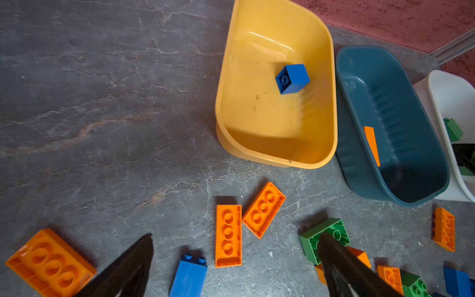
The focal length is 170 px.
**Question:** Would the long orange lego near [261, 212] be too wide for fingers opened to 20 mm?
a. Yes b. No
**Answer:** a.

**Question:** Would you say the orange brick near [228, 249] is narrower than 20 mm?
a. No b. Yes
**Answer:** a.

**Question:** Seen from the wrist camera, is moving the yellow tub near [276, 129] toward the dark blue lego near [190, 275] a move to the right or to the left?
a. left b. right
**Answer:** a.

